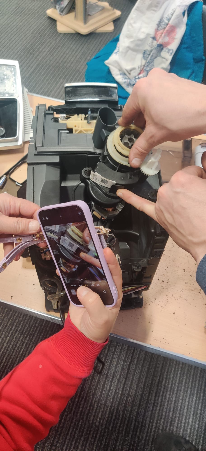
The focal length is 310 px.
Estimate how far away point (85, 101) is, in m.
0.591
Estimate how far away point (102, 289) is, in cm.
45.8
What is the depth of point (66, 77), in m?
1.414
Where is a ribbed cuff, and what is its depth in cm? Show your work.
Location: (76, 347)
Opposite edges: (60, 331), (93, 364)
Span in the image = √((93 − 60)² + (364 − 331)²) = 47 px
Real span ≈ 7.0 cm
Depth = focal length × real span / span in the image = 310 × 7.0 / 47 = 46.2 cm
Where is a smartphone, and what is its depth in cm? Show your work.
Location: (77, 250)
Opposite edges: (55, 205), (107, 306)
Span in the image = √((107 − 55)² + (306 − 205)²) = 114 px
Real span ≈ 15.8 cm
Depth = focal length × real span / span in the image = 310 × 15.8 / 114 = 43.0 cm
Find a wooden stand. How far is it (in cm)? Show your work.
Location: (99, 30)
Opposite edges: (56, 28), (113, 28)
Span in the image = 113 − 56 = 57 px
Real span ≈ 28.8 cm
Depth = focal length × real span / span in the image = 310 × 28.8 / 57 = 156.6 cm
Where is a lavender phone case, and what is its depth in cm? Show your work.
Location: (95, 241)
Opposite edges: (64, 203), (114, 304)
Span in the image = √((114 − 64)² + (304 − 203)²) = 113 px
Real span ≈ 14.6 cm
Depth = focal length × real span / span in the image = 310 × 14.6 / 113 = 40.1 cm
